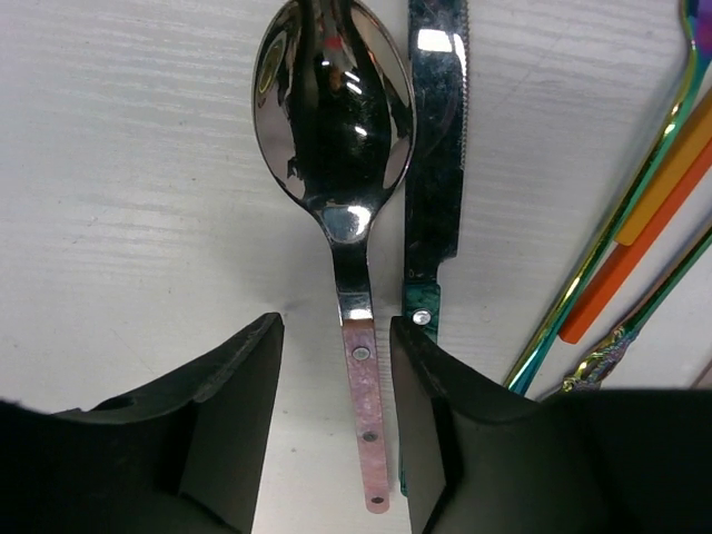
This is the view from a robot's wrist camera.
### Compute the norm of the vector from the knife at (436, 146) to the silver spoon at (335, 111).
36 millimeters

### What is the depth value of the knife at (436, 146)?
123 millimeters

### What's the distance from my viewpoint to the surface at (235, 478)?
90 millimeters

